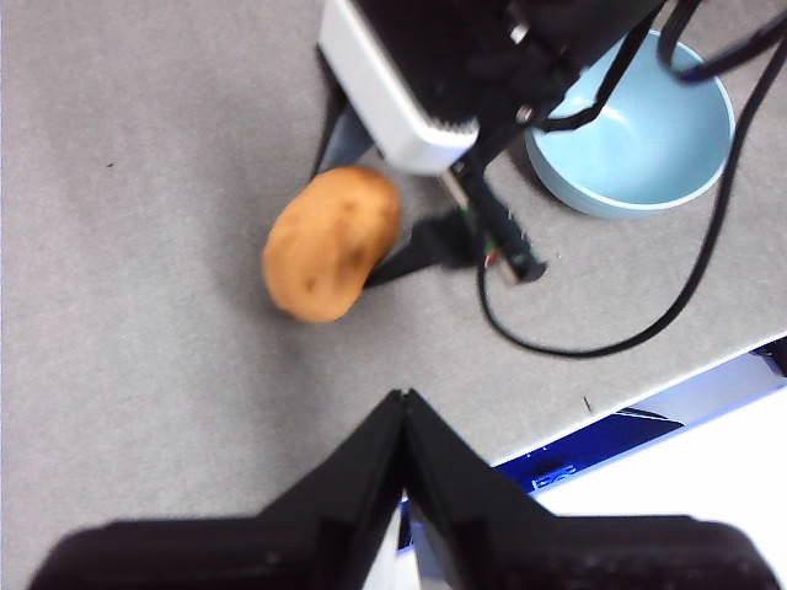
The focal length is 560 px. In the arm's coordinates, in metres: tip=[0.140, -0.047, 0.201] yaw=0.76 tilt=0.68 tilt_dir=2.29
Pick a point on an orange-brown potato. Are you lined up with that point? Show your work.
Orange-brown potato: pixel (337, 228)
Going straight down, the gripper lands at: (394, 460)
Gap right in the picture ≈ -0.030 m
Gap up in the picture ≈ 0.111 m
Picture right, in the arm's axes = (cos(yaw), sin(yaw)) = (cos(0.76), sin(0.76)) = (0.725, 0.689)
Picture up, in the arm's axes = (-sin(yaw), cos(yaw)) = (-0.689, 0.725)
Move = gap right * picture right + gap up * picture up = -0.030 * (0.725, 0.689) + 0.111 * (-0.689, 0.725) = (-0.098, 0.060) m
Target = tip + move = (0.140, -0.047) + (-0.098, 0.060) = (0.042, 0.013) m
Length of the move = sqrt((-0.098)^2 + 0.060^2) = 0.115 m
Lined up (within 0.02 m)? 0.115 >= 0.02, so no
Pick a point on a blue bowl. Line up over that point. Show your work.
Blue bowl: pixel (654, 150)
Going straight down, the gripper lands at: (394, 460)
Gap right in the picture ≈ 0.168 m
Gap up in the picture ≈ 0.192 m
Picture right, in the arm's axes = (cos(yaw), sin(yaw)) = (cos(0.76), sin(0.76)) = (0.725, 0.689)
Picture up, in the arm's axes = (-sin(yaw), cos(yaw)) = (-0.689, 0.725)
Move = gap right * picture right + gap up * picture up = 0.168 * (0.725, 0.689) + 0.192 * (-0.689, 0.725) = (-0.010, 0.255) m
Target = tip + move = (0.140, -0.047) + (-0.010, 0.255) = (0.130, 0.208) m
Length of the move = sqrt((-0.010)^2 + 0.255^2) = 0.255 m
Lined up to begin with (within 0.02 m)? 0.255 >= 0.02, so no
